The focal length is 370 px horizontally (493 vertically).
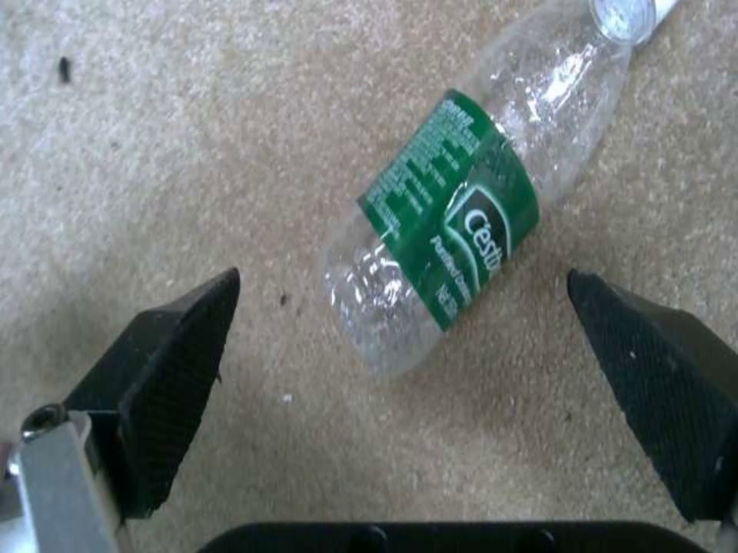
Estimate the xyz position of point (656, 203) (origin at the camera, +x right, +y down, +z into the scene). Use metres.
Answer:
(0.139, -0.026, 0.182)

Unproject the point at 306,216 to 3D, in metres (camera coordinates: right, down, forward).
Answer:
(-0.038, -0.025, 0.216)

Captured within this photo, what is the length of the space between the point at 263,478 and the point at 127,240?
0.145 meters

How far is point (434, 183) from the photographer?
142mm

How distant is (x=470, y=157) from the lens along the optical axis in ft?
0.459

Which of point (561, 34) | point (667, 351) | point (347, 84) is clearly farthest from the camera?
point (347, 84)

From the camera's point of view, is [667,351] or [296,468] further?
[296,468]

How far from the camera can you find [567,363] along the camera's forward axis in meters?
0.193

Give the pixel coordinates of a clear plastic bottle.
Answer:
[446, 222]

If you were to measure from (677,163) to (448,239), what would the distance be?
0.420 ft

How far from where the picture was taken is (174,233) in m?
0.234

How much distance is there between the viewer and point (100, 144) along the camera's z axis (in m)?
0.243

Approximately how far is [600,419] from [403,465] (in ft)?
0.341

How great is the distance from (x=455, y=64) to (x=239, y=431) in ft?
0.669

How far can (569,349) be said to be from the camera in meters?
0.193

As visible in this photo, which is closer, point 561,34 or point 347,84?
point 561,34

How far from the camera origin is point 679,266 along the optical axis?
0.181m

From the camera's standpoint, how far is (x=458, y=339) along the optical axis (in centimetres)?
20.3
